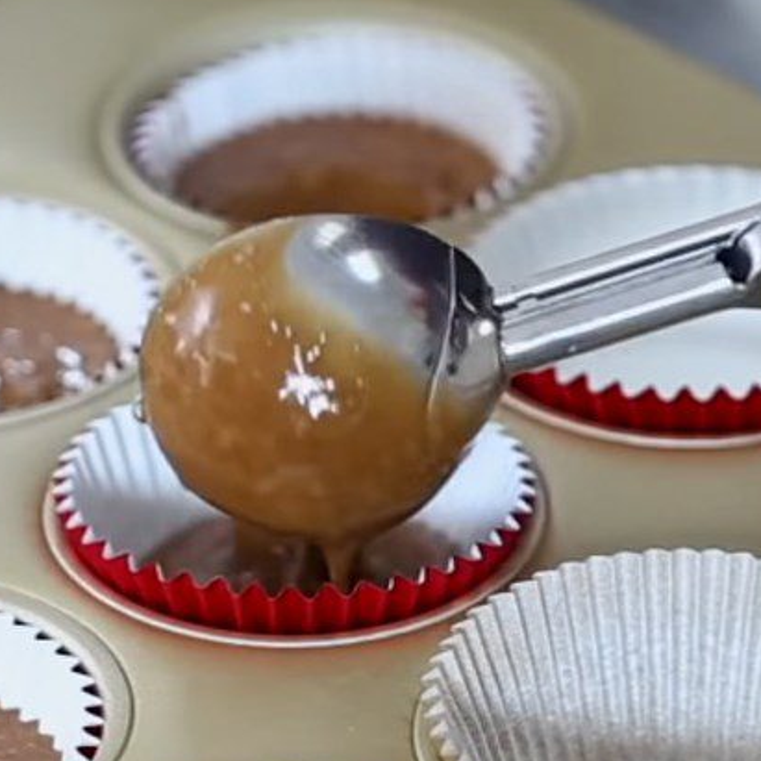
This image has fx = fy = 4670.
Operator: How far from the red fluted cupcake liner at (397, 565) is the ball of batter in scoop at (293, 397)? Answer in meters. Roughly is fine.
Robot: Around 0.05m
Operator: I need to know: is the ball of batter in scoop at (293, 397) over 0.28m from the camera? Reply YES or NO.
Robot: YES
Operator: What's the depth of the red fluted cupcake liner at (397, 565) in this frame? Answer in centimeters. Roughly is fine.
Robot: Around 68cm
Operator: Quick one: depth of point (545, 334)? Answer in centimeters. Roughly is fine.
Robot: Around 64cm
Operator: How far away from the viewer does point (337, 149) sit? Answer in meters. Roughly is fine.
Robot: Around 0.79m
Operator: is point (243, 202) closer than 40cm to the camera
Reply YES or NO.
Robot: NO
